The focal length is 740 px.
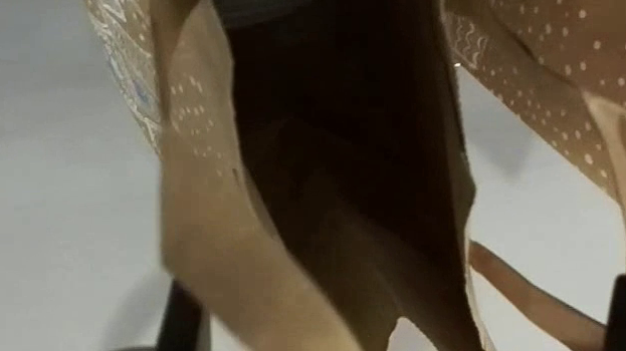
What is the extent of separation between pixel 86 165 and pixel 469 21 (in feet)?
1.703

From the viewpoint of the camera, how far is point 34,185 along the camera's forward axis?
0.787 m

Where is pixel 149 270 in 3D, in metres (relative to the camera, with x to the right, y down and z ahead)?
(-0.155, 0.090, 0.686)

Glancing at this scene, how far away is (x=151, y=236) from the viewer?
72.2 centimetres

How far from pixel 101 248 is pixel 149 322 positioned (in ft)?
0.366

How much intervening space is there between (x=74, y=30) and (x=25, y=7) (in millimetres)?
120

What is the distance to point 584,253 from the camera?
2.282 feet

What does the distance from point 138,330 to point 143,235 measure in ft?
0.396

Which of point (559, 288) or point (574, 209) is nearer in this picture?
point (559, 288)

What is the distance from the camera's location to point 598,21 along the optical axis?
1.030 feet

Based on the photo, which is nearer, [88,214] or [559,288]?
[559,288]

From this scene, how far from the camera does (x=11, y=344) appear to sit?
0.620 m

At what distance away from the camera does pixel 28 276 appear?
0.683 metres

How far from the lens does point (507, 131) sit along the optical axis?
2.735 feet

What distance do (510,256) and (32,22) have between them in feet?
2.481

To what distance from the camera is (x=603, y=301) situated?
656 millimetres

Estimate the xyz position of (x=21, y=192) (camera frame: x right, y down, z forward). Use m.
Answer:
(-0.314, 0.018, 0.778)

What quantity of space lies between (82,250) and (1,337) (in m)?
0.117

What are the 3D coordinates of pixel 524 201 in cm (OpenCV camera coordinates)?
(21.0, 2.7, 74.8)

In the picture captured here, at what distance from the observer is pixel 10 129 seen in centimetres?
86.6
